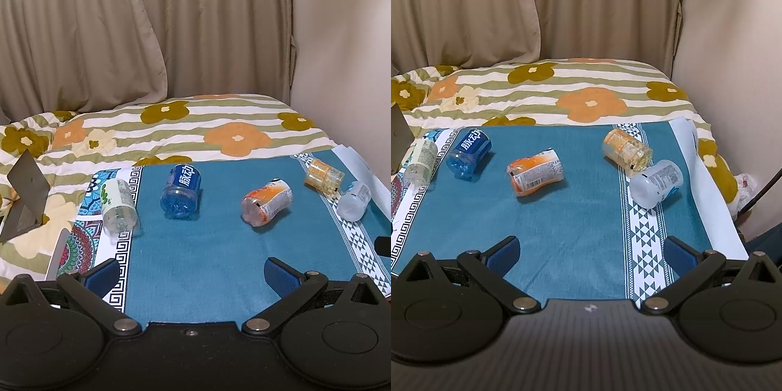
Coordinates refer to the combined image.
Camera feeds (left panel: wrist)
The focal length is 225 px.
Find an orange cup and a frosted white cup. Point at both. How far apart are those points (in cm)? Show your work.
Orange cup: at (267, 202), depth ≈ 34.6 cm
Frosted white cup: at (354, 202), depth ≈ 34.1 cm
Gap across the image ≈ 18.5 cm
Depth gap = 34.6 - 34.1 = 0.5 cm
Distance = sqrt(gap across the image^2 + depth gap^2) = sqrt(18.5^2 + 0.5^2) = 18.5 cm
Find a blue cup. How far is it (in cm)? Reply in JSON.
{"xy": [182, 191], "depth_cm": 37.2}
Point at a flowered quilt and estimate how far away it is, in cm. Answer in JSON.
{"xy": [166, 127], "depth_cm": 101.2}
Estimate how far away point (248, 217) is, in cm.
37.6
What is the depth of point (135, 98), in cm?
128.5
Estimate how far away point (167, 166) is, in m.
0.517
